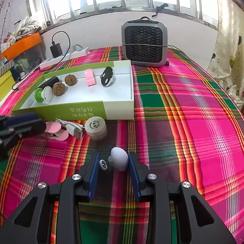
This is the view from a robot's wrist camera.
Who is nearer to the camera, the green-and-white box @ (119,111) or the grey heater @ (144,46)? It looks like the green-and-white box is nearer.
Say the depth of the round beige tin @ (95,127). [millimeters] The round beige tin @ (95,127) sits about 139 millimeters away.
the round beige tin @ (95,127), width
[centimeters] I'd say 2.6 centimeters.
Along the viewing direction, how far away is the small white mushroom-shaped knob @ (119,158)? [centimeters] It's roughly 10.6 centimeters from the lens.
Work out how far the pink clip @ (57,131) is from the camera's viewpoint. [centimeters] Roughly 14.3 centimeters from the viewpoint.
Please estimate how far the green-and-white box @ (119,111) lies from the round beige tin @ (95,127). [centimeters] That's roughly 3.7 centimeters.
